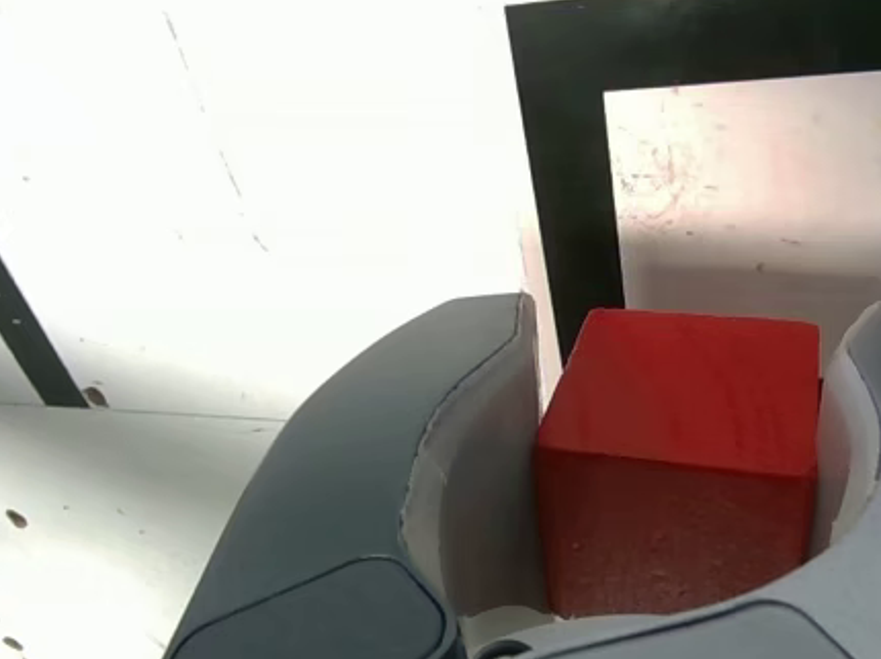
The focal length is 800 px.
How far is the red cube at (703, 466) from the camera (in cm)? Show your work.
Real size ≈ 3.8 cm
Endpoints: (535, 460), (814, 471)
Size in pixels = √((814 - 535)² + (471 - 460)²) = 279 px
Distance from the camera = focal length · real size / size in pixels = 800 · 3.8 / 279 = 10.9 cm
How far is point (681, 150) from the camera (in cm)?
16.6
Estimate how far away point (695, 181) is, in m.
0.169
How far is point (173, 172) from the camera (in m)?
0.204
